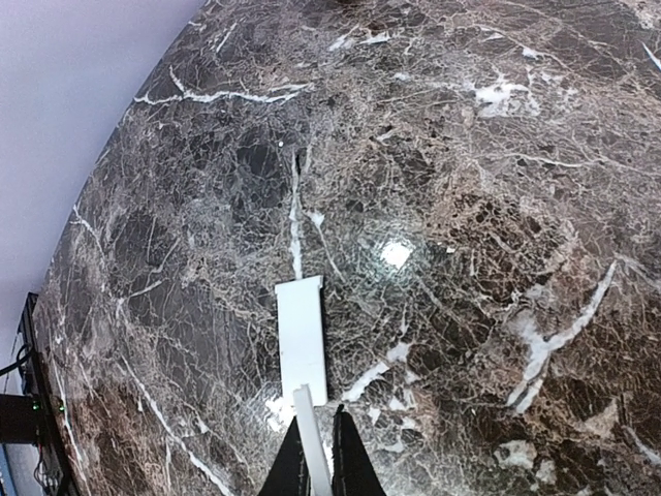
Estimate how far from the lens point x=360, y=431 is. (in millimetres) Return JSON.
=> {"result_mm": 140}
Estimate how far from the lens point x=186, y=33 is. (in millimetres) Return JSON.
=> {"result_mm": 358}
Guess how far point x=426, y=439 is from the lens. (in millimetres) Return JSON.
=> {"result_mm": 126}
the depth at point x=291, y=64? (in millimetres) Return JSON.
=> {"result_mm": 229}
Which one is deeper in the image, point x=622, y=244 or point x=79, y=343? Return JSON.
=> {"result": "point x=79, y=343"}
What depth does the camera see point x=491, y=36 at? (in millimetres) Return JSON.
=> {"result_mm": 156}
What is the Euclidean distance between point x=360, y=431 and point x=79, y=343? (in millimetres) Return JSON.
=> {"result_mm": 303}
